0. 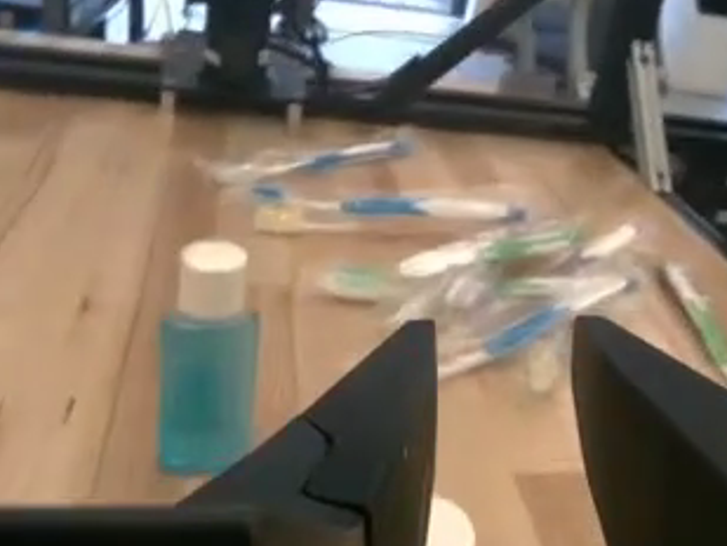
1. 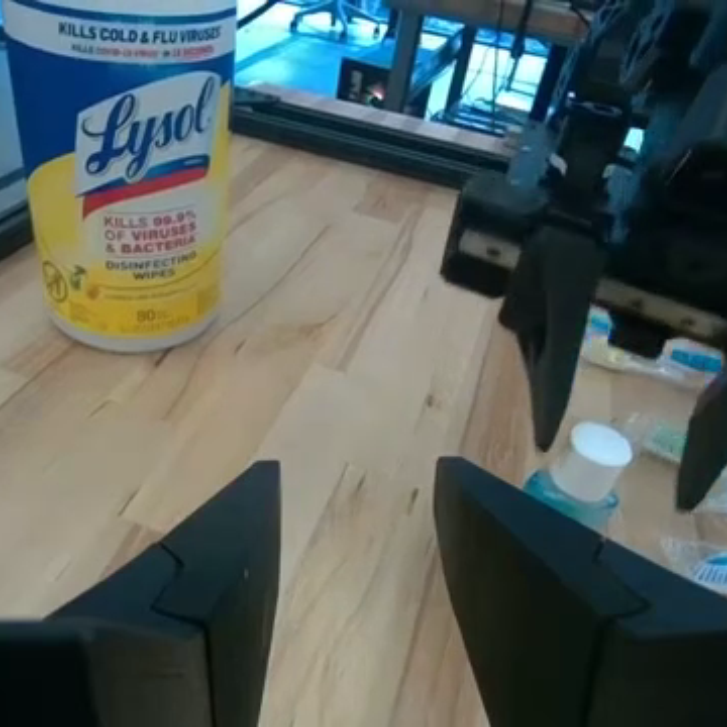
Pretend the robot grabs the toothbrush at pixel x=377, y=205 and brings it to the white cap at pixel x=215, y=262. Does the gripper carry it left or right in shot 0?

left

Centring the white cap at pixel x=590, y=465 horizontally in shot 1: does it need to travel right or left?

left

